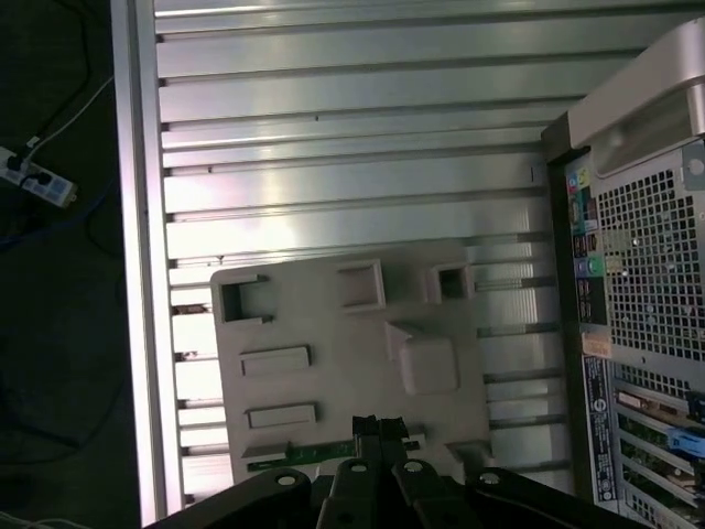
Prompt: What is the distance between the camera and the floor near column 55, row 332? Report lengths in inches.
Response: Depth: 46.4 inches.

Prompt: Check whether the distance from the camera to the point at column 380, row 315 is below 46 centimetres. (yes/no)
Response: yes

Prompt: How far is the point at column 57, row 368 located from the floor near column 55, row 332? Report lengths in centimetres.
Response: I'd say 9.9 centimetres.

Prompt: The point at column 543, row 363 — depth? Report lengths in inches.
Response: The point at column 543, row 363 sits about 14.8 inches away.

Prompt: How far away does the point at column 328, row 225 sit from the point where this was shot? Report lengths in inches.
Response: It's roughly 14.8 inches from the lens.

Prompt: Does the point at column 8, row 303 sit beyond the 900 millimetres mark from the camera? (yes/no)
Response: yes

